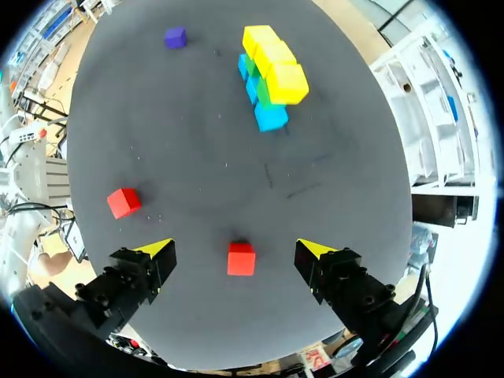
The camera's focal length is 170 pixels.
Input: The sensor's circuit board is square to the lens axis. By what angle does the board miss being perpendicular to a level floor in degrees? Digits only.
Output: 82
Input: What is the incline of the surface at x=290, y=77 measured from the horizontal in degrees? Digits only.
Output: 3
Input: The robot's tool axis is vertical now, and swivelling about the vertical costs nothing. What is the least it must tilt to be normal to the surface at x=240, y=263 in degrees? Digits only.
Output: 2
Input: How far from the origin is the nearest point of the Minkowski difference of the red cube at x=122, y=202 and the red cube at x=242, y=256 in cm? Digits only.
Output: 12.3
